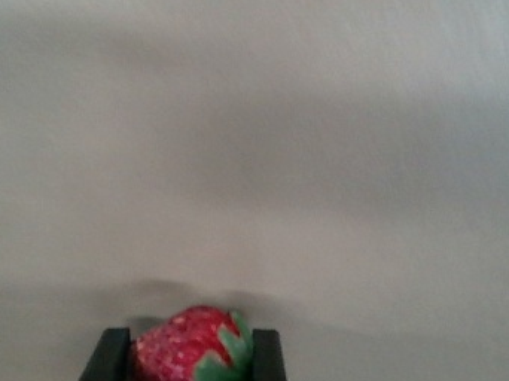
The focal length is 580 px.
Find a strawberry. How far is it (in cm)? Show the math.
Location: (192, 359)
Opposite edges: (133, 372), (251, 377)
Apparent span = √((251 − 133)² + (377 − 372)²) = 118 px
Physical span ≈ 2.9 cm
Depth = focal length × physical span ÷ apparent span = 580 × 2.9 ÷ 118 = 14.3 cm
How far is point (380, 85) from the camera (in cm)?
15.0
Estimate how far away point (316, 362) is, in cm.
16.7
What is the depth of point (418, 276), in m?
0.16
